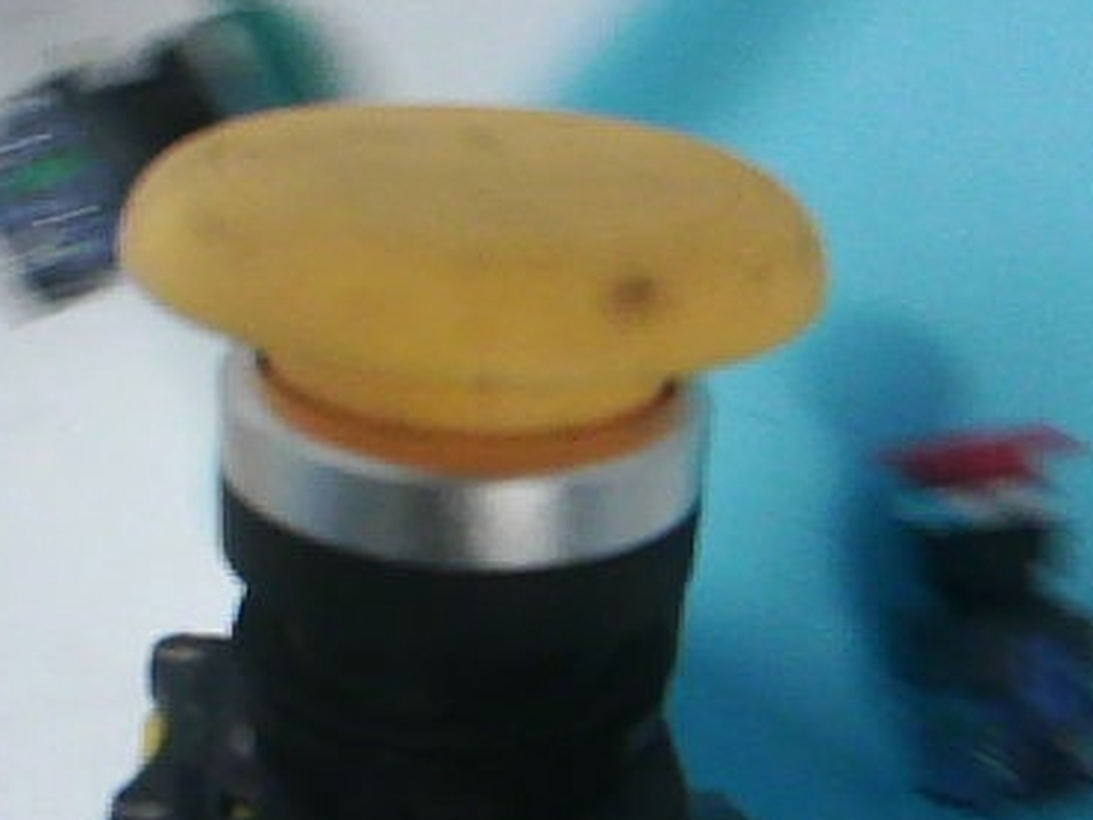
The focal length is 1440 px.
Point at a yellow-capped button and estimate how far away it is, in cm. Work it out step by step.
Pixel: (480, 271)
Edge pixels: (121, 254), (822, 286)
Size in the image = √((822 - 121)² + (286 - 254)²) = 702 px
Physical size ≈ 3.9 cm
Distance = focal length × physical size / size in the image = 1440 × 3.9 / 702 = 8.0 cm
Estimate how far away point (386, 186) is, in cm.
7.9
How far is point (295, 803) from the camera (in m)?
0.093
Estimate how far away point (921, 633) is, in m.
0.302
